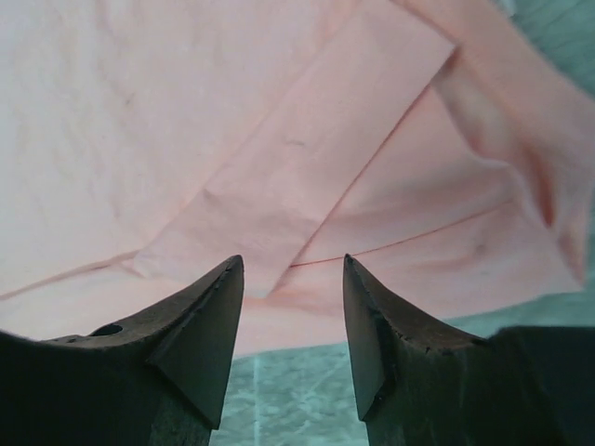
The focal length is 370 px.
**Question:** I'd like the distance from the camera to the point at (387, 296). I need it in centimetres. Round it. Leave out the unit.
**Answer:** 10

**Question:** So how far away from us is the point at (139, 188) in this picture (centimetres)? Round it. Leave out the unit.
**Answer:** 24

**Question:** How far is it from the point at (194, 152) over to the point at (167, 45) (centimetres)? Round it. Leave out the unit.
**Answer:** 6

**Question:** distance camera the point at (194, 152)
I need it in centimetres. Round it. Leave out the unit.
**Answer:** 22

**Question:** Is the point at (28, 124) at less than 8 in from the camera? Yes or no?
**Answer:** No.

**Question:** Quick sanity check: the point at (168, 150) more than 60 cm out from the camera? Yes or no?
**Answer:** No.

